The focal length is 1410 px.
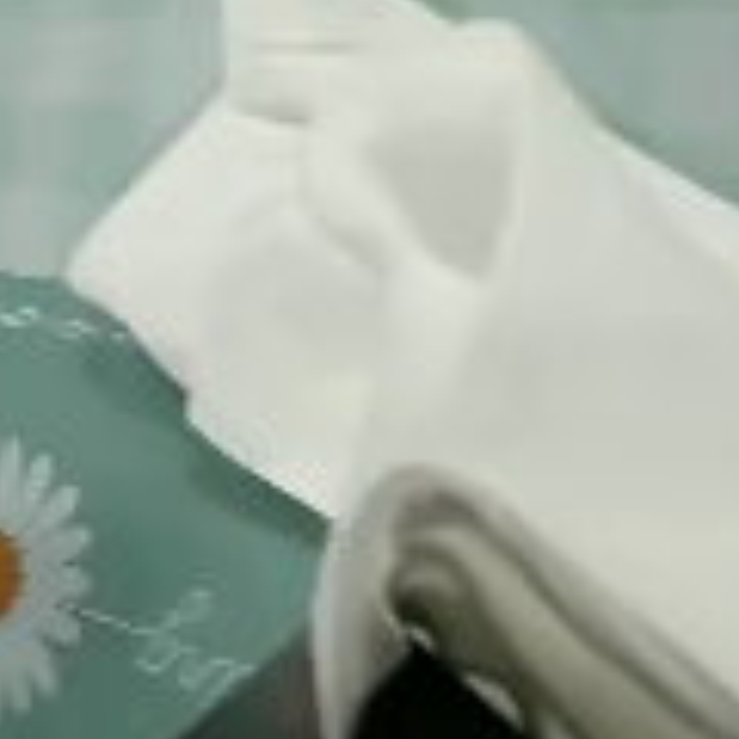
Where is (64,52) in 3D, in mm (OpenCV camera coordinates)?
(-140, -145, 646)

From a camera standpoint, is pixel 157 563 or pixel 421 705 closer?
pixel 421 705

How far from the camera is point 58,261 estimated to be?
2.063 ft

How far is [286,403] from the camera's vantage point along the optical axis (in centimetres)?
53.0

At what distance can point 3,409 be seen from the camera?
63.5 cm

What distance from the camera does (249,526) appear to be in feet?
1.780

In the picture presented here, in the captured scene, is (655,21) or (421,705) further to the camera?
(655,21)

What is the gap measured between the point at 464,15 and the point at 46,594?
296 mm

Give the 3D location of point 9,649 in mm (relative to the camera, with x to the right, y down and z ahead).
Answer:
(-157, 122, 608)

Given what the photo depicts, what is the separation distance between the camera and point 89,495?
595 millimetres

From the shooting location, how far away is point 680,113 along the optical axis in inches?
18.51

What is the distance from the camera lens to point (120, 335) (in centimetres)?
60.0

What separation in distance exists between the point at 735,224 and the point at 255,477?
0.214 metres

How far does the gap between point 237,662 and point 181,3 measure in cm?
28.0

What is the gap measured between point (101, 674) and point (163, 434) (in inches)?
4.01

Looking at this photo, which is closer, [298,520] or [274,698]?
[274,698]

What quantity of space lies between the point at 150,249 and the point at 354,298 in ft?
0.364

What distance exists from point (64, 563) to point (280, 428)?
13.2 cm

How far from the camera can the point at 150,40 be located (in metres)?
0.614

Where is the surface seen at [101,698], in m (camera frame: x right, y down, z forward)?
(-0.110, 0.135, 0.573)

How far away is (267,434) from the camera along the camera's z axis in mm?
532
